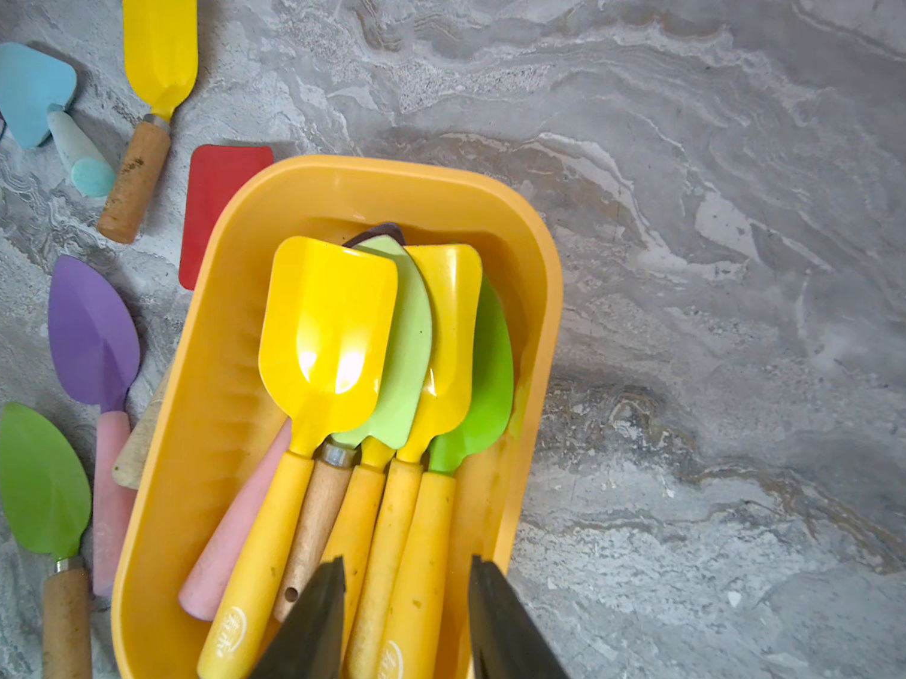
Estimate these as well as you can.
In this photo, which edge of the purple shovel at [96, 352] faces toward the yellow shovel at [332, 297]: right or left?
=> right
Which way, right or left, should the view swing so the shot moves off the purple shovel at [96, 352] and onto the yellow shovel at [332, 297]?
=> right
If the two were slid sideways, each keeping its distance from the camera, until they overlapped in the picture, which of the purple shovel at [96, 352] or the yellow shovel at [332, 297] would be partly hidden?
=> the purple shovel
